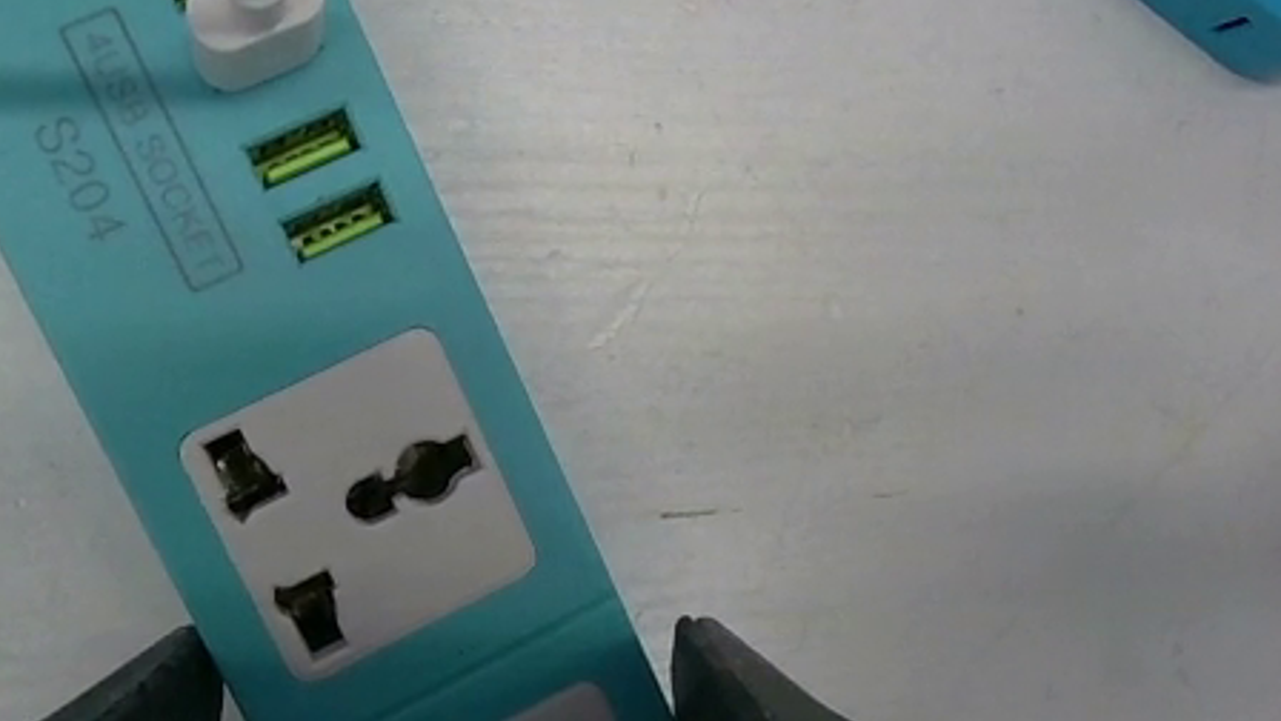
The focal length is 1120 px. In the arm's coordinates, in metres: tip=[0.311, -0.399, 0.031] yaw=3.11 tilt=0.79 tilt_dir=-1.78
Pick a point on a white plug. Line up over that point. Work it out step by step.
White plug: pixel (253, 38)
Spot straight below the gripper: (448, 645)
Error right in the picture ≈ -0.024 m
Error up in the picture ≈ 0.071 m
Picture right, in the arm's axes = (cos(yaw), sin(yaw)) = (cos(3.11), sin(3.11)) = (-1.000, 0.032)
Picture up, in the arm's axes = (-sin(yaw), cos(yaw)) = (-0.032, -1.000)
Move = error right × picture right + error up × picture up = -0.024 × (-1.000, 0.032) + 0.071 × (-0.032, -1.000) = (0.022, -0.072) m
Target = tip + move = (0.311, -0.399) + (0.022, -0.072) = (0.333, -0.471) m
Length of the move = √(0.022² + (-0.072)²) = 0.075 m
Lined up to begin with (within 0.02 m)? 0.075 ≥ 0.02, so no
